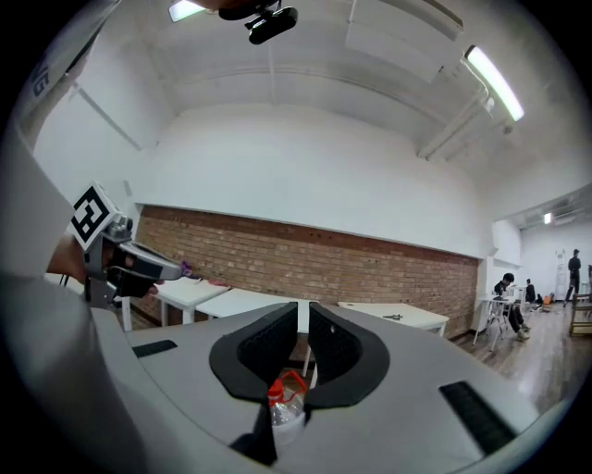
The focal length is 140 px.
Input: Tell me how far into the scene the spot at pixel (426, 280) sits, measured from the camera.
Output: Around 135.4 centimeters
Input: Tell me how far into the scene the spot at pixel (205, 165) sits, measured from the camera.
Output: Around 123.6 centimeters
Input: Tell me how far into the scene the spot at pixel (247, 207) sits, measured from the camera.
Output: Around 120.4 centimeters
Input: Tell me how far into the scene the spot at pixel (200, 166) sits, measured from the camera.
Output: Around 123.0 centimeters
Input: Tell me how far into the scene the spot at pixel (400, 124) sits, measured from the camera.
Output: Around 142.6 centimeters
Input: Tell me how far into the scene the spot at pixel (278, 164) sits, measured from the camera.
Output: Around 129.0 centimeters
